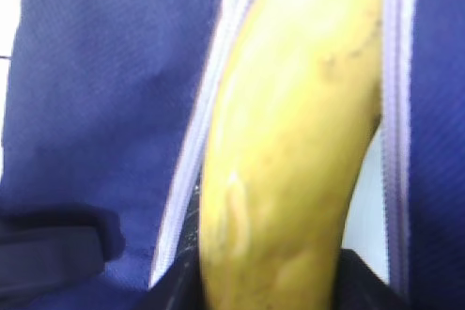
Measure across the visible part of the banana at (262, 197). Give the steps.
Actual span ≈ 3.1 cm
Edges: (201, 190), (349, 207)
Span in the image = √((349 - 201)² + (207 - 190)²) = 149 px
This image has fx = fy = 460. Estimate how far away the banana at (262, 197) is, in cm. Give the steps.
Distance from the camera = focal length × actual span / span in the image = 460 × 3.1 / 149 = 9.6 cm
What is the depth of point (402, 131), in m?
0.083
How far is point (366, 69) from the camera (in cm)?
8.0
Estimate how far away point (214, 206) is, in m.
0.092
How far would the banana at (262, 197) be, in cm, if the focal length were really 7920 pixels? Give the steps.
Distance from the camera = focal length × actual span / span in the image = 7920 × 3.1 / 149 = 164.8 cm
